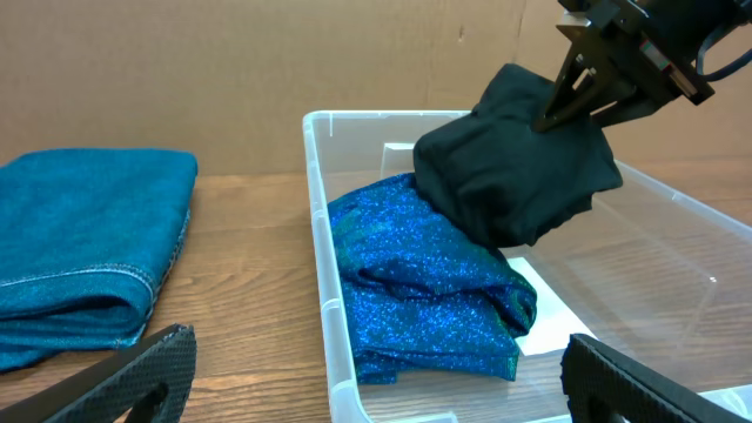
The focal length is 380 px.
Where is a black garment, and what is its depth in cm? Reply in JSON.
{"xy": [510, 178], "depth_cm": 29.8}
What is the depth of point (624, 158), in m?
0.74
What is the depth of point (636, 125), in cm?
71.4
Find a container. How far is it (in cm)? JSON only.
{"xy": [638, 272], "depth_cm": 32.8}
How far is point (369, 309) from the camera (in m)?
0.28
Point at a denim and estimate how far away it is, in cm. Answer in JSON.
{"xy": [95, 213], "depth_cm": 36.8}
